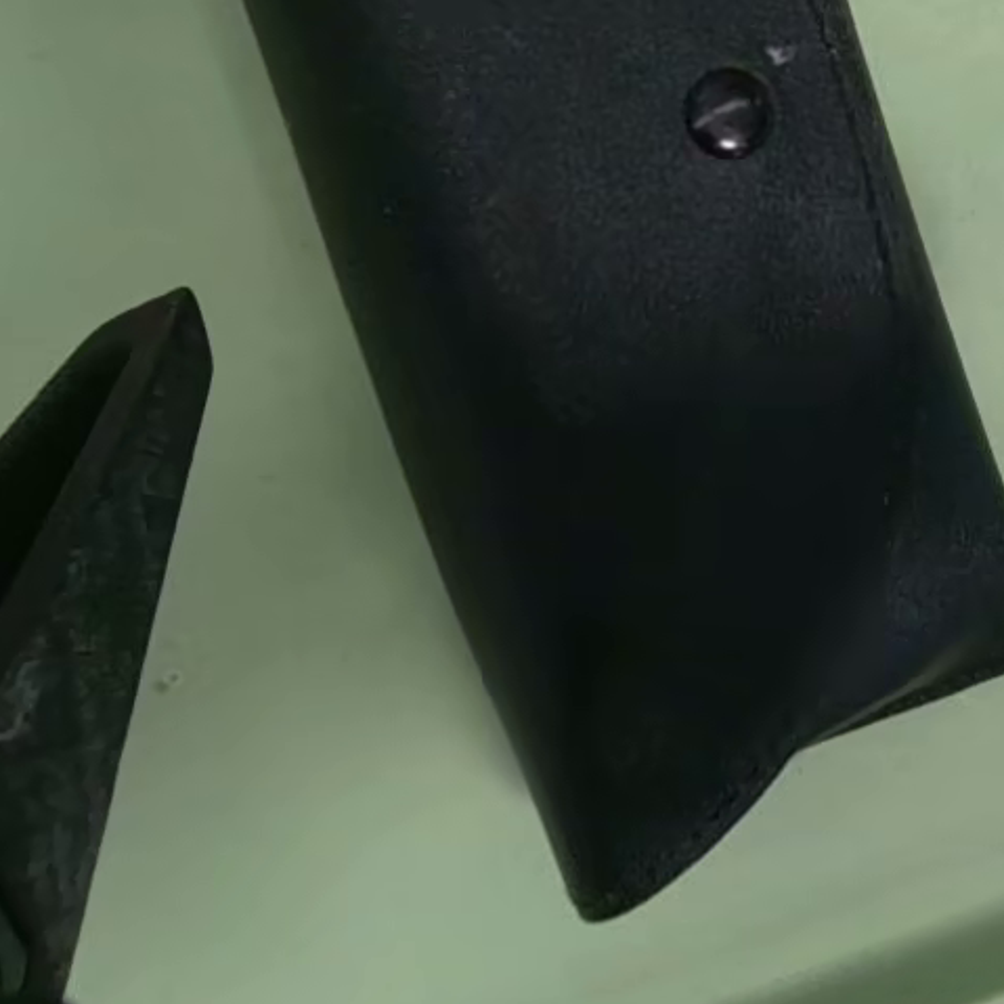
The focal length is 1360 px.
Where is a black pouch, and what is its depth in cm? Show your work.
Position in the image: (619, 252)
Endpoints: (339, 280), (876, 107)
Apparent size = √((876 - 339)² + (280 - 107)²) = 564 px
Actual size ≈ 6.6 cm
Distance = focal length × actual size / apparent size = 1360 × 6.6 / 564 = 15.9 cm
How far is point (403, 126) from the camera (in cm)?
15.2
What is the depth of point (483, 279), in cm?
15.4
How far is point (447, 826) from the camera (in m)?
0.204
